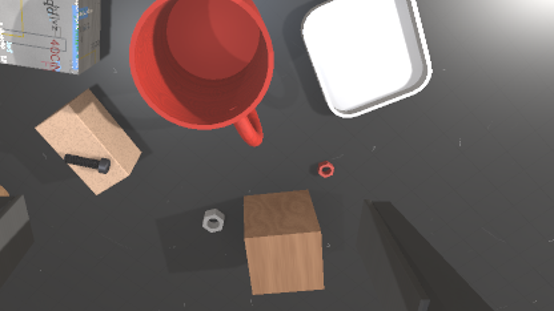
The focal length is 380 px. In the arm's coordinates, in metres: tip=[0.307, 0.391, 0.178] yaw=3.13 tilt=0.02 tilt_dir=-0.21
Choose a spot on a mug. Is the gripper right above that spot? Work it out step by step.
Mug: pixel (204, 59)
Spot straight below the gripper: (223, 55)
Error right in the image: about -0.016 m
Error up in the image: about -0.003 m
Image right, in the arm's axes = (cos(yaw), sin(yaw)) = (cos(3.13), sin(3.13)) = (-1.000, 0.012)
Image up, in the arm's axes = (-sin(yaw), cos(yaw)) = (-0.012, -1.000)
Move = error right * image right + error up * image up = -0.016 * (-1.000, 0.012) + (-0.003) * (-0.012, -1.000) = (0.016, 0.003) m
Goal = tip + move = (0.307, 0.391) + (0.016, 0.003) = (0.323, 0.394) m
Length of the move = sqrt(0.016^2 + 0.003^2) = 0.016 m
Lined up (within 0.02 m)? 0.016 < 0.02, so yes
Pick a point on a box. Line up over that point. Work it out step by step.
Box: pixel (91, 140)
Spot straight below the gripper: (223, 55)
Error right in the image: about -0.102 m
Error up in the image: about -0.060 m
Image right, in the arm's axes = (cos(yaw), sin(yaw)) = (cos(3.13), sin(3.13)) = (-1.000, 0.012)
Image up, in the arm's axes = (-sin(yaw), cos(yaw)) = (-0.012, -1.000)
Move = error right * image right + error up * image up = -0.102 * (-1.000, 0.012) + (-0.060) * (-0.012, -1.000) = (0.103, 0.059) m
Goal = tip + move = (0.307, 0.391) + (0.103, 0.059) = (0.410, 0.450) m
Length of the move = sqrt(0.103^2 + 0.059^2) = 0.119 m
Lined up before the move (within 0.02 m)? 0.119 >= 0.02, so no
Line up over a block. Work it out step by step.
Block: pixel (282, 242)
Spot straight below the gripper: (223, 55)
Error right in the image: about 0.052 m
Error up in the image: about -0.140 m
Image right, in the arm's axes = (cos(yaw), sin(yaw)) = (cos(3.13), sin(3.13)) = (-1.000, 0.012)
Image up, in the arm's axes = (-sin(yaw), cos(yaw)) = (-0.012, -1.000)
Move = error right * image right + error up * image up = 0.052 * (-1.000, 0.012) + (-0.140) * (-0.012, -1.000) = (-0.050, 0.141) m
Goal = tip + move = (0.307, 0.391) + (-0.050, 0.141) = (0.257, 0.532) m
Length of the move = sqrt((-0.050)^2 + 0.141^2) = 0.150 m
Lined up before the move (within 0.02 m)? 0.150 >= 0.02, so no
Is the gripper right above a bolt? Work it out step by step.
Bolt: pixel (88, 162)
Spot straight below the gripper: (223, 55)
Error right in the image: about -0.103 m
Error up in the image: about -0.075 m
Image right, in the arm's axes = (cos(yaw), sin(yaw)) = (cos(3.13), sin(3.13)) = (-1.000, 0.012)
Image up, in the arm's axes = (-sin(yaw), cos(yaw)) = (-0.012, -1.000)
Move = error right * image right + error up * image up = -0.103 * (-1.000, 0.012) + (-0.075) * (-0.012, -1.000) = (0.104, 0.074) m
Goal = tip + move = (0.307, 0.391) + (0.104, 0.074) = (0.411, 0.465) m
Length of the move = sqrt(0.104^2 + 0.074^2) = 0.128 m
Lined up (within 0.02 m)? 0.128 >= 0.02, so no
